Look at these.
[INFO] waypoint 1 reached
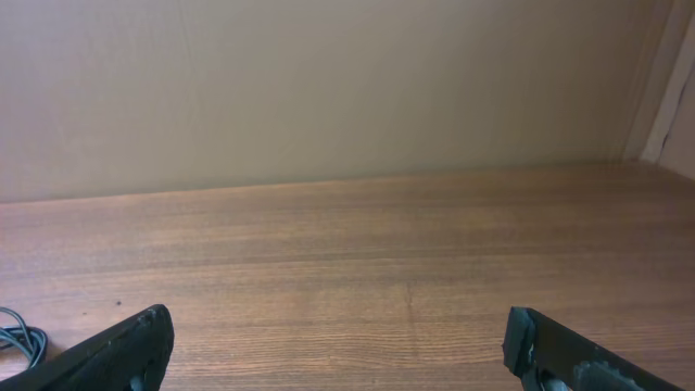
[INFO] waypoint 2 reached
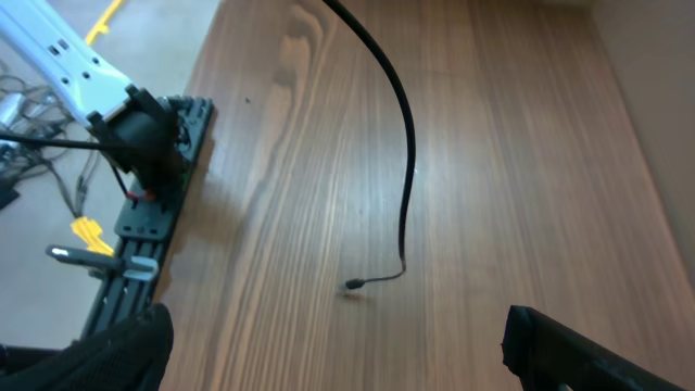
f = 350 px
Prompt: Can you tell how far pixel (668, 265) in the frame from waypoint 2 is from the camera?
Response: about 513 mm

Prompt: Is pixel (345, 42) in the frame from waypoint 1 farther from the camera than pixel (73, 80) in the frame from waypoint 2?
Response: yep

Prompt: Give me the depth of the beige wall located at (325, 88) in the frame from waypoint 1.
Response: about 576 mm

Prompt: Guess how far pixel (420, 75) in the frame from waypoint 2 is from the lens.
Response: about 653 mm

